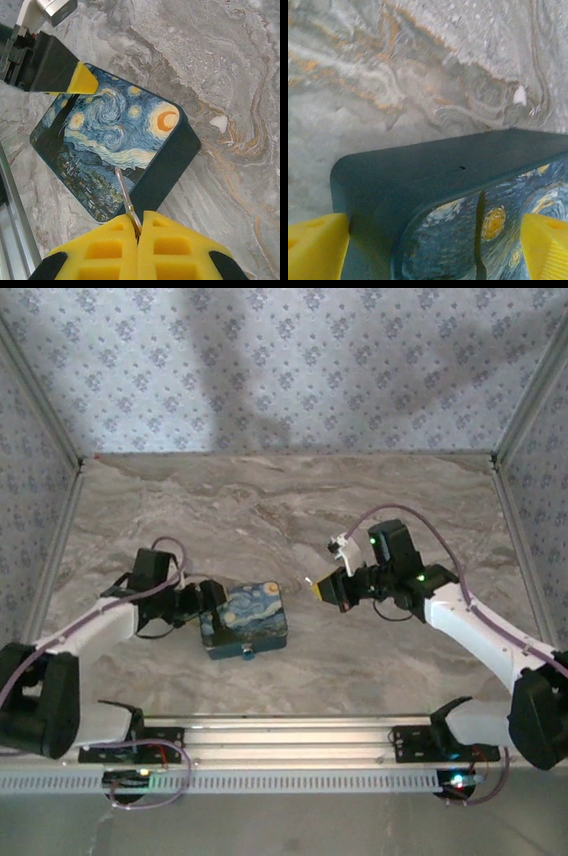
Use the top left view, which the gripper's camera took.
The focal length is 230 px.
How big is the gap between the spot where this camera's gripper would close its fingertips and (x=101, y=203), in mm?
120

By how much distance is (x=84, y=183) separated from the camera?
0.223 metres

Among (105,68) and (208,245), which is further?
(105,68)

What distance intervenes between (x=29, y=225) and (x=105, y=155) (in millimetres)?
214

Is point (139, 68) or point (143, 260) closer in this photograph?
point (143, 260)

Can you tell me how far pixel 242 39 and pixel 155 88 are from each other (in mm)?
125

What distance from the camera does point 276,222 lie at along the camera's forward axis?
20.4 centimetres

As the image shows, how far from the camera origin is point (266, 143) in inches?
9.12

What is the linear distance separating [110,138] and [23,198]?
23.2 centimetres

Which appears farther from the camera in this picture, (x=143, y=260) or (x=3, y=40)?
(x=3, y=40)

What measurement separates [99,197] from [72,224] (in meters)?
0.124

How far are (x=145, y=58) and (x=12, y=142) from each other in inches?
11.85

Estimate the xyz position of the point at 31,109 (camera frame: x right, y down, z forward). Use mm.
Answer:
(-218, -61, 449)

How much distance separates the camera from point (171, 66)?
32.5cm

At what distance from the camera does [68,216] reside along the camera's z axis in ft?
1.021

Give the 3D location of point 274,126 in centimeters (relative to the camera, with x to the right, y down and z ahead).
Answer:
(13.7, -1.4, 23.4)

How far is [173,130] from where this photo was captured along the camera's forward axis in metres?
0.200

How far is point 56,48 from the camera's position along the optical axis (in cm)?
22.2

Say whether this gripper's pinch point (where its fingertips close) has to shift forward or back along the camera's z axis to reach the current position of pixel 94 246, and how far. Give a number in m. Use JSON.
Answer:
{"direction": "back", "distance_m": 0.022}

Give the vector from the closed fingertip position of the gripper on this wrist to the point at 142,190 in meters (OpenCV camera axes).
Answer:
(0.003, 0.011, 0.116)

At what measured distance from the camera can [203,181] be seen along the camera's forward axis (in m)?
0.247

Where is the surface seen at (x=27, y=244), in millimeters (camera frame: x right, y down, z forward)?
(-164, 153, 327)

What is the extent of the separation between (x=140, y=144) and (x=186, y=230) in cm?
13.8

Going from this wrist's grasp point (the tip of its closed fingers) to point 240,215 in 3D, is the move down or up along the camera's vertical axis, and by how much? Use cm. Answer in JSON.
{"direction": "down", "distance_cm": 3.7}

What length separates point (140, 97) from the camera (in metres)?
0.229

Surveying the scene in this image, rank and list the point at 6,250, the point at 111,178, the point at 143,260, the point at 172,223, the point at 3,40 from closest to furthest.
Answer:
1. the point at 143,260
2. the point at 172,223
3. the point at 111,178
4. the point at 3,40
5. the point at 6,250

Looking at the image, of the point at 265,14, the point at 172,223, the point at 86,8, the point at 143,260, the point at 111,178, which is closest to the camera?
the point at 143,260
